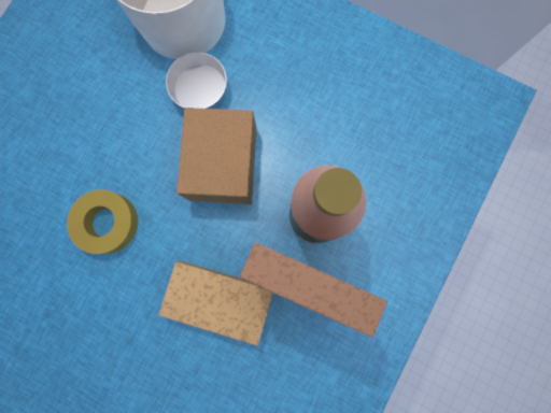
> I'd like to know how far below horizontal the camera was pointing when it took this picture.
82°
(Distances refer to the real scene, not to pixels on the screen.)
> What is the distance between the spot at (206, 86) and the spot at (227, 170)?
11.9 cm
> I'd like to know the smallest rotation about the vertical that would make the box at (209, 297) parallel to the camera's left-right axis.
16°
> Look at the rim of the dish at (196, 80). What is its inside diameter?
6.2 cm
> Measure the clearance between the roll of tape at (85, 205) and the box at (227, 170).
5.8 cm
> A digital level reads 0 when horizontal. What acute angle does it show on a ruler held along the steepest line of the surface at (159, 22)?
89°
